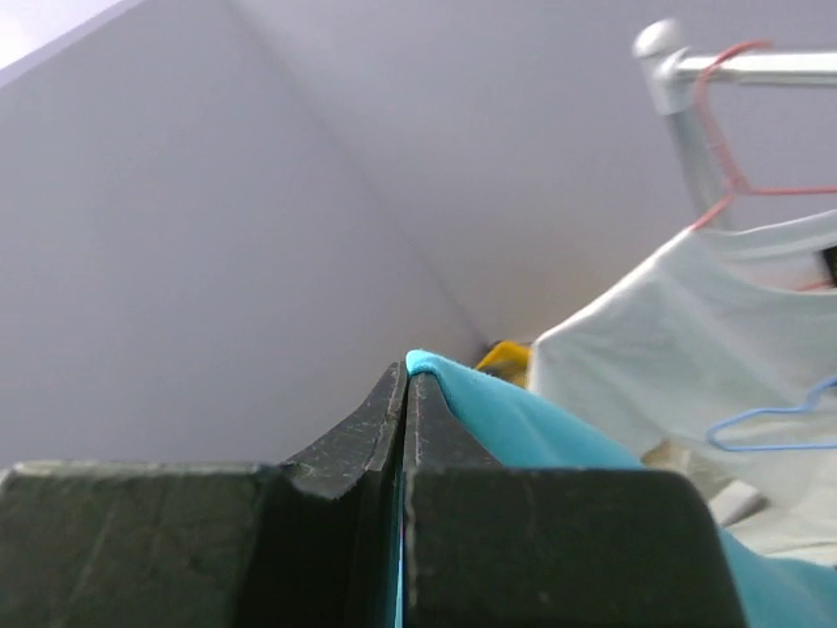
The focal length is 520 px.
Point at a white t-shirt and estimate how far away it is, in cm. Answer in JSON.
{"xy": [708, 334], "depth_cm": 44.0}
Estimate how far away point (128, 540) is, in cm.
3.1
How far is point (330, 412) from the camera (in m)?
0.940
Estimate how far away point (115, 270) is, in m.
0.715
